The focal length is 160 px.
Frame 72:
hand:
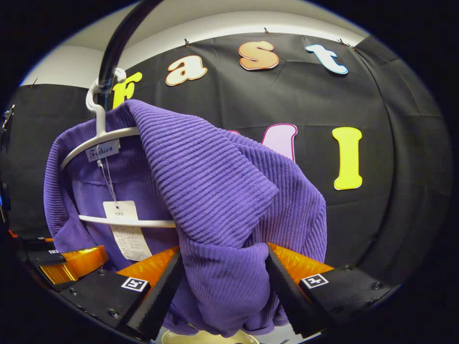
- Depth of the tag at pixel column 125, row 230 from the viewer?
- 0.128 metres
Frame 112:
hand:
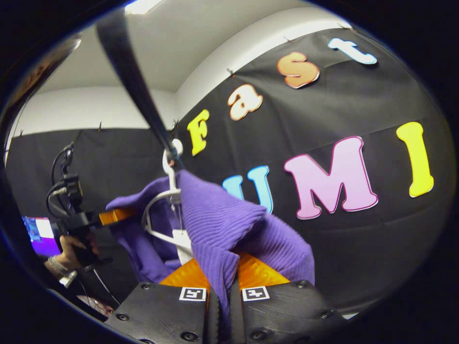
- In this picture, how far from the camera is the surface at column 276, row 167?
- 0.673 metres
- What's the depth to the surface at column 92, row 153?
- 1.121 metres
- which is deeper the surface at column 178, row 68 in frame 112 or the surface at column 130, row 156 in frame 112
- the surface at column 178, row 68 in frame 112
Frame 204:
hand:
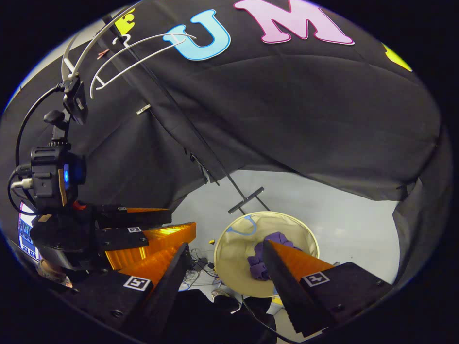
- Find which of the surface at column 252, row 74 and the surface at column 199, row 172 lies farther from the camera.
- the surface at column 199, row 172
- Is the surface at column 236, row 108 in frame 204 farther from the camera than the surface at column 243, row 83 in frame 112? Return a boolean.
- false
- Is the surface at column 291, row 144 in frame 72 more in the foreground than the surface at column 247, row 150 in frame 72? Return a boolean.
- false
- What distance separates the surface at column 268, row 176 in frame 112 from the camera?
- 0.701 metres
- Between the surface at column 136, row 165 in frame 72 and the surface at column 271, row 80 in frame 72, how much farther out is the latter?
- 0.436 metres
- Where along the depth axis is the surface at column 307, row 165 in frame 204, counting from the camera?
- 0.744 metres
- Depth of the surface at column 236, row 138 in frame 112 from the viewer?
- 0.845 metres
